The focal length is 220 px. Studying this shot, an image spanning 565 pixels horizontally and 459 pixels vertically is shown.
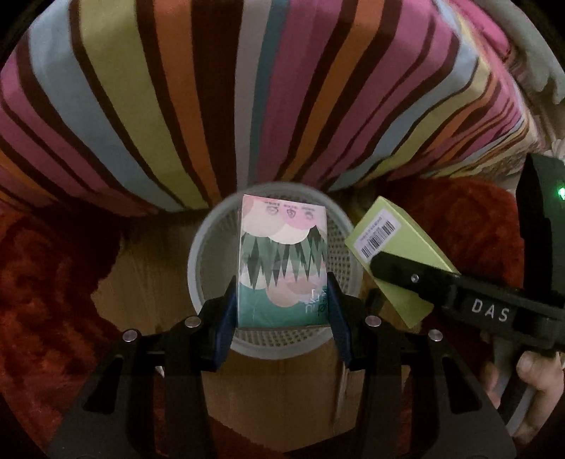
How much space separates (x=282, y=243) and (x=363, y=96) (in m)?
0.126

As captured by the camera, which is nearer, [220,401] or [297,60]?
[297,60]

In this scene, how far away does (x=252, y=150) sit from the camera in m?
0.186

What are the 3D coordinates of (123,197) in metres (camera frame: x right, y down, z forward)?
(-0.186, -0.037, 0.203)

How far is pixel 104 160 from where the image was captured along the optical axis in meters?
0.127

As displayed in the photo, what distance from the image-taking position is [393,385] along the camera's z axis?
44 millimetres

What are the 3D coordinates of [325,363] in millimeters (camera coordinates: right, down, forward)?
(125, 389, 538)

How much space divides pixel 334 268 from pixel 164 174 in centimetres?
30.0

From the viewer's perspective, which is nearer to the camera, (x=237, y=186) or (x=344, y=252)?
(x=237, y=186)

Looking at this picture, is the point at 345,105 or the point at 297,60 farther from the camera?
the point at 345,105

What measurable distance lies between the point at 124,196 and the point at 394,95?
28.8 cm

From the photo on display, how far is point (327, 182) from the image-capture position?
1.052 feet

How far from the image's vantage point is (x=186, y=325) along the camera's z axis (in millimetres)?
73

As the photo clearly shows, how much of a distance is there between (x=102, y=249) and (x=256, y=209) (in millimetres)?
293

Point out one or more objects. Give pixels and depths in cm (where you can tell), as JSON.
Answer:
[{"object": "red shaggy rug", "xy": [49, 282]}, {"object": "wooden floor", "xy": [148, 268], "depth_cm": 43.8}, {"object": "white mesh bin", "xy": [198, 254]}, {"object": "striped bed cover", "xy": [226, 99], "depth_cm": 11.7}, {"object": "green box", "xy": [399, 247], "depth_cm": 11.8}]

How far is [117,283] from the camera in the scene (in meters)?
0.412

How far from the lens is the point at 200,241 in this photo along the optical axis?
0.843 ft

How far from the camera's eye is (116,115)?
9.4 cm
